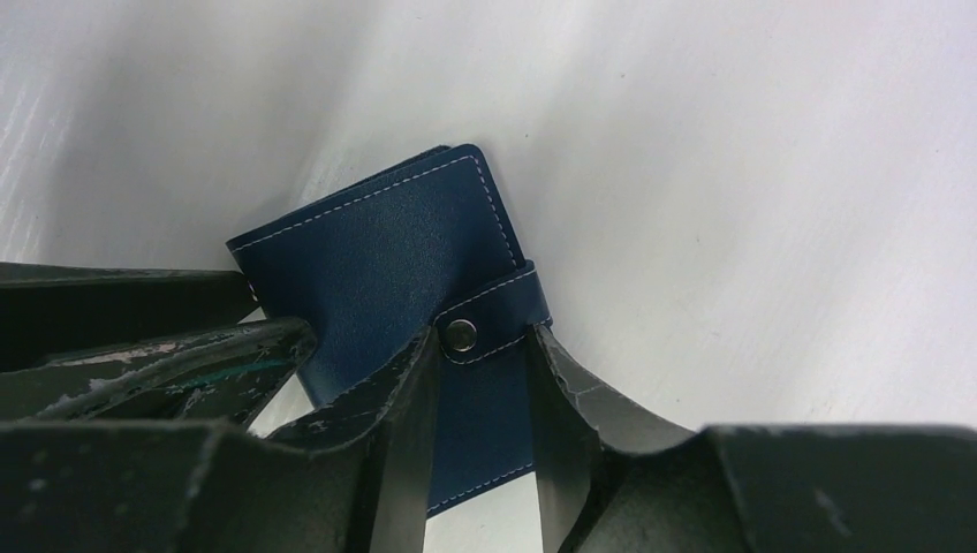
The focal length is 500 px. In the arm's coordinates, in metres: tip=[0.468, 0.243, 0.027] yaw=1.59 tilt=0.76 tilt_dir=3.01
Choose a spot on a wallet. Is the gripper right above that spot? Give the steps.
Wallet: pixel (395, 258)
Spot straight below the gripper: (478, 330)
Error right in the image ≈ -0.025 m
Error up in the image ≈ 0.022 m
Image right, in the arm's axes = (cos(yaw), sin(yaw)) = (cos(1.59), sin(1.59)) = (-0.019, 1.000)
Image up, in the arm's axes = (-sin(yaw), cos(yaw)) = (-1.000, -0.019)
Move = error right × image right + error up × image up = -0.025 × (-0.019, 1.000) + 0.022 × (-1.000, -0.019) = (-0.022, -0.025) m
New position = tip + move = (0.468, 0.243) + (-0.022, -0.025) = (0.446, 0.218) m
Distance to move = √((-0.022)² + (-0.025)²) = 0.033 m
Lined up (within 0.02 m)? 0.033 ≥ 0.02, so no
